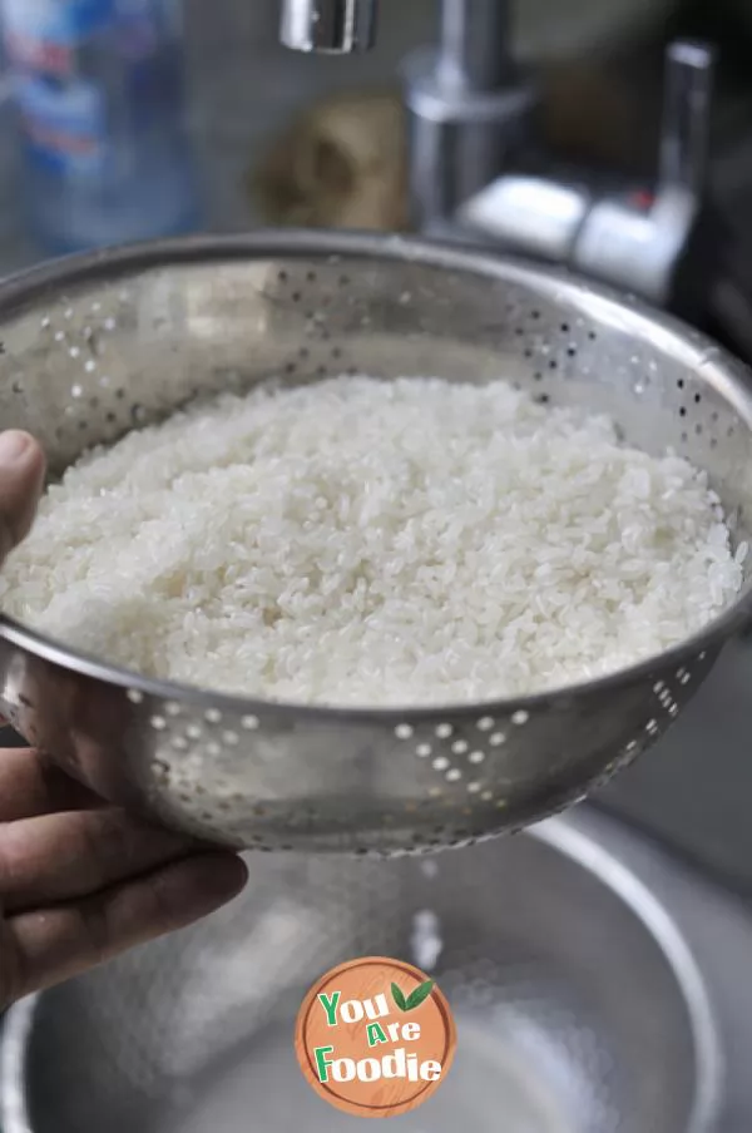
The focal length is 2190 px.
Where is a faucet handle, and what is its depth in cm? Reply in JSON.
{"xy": [687, 117], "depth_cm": 96.6}
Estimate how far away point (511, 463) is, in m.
0.785
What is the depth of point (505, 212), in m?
0.995
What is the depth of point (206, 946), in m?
0.803
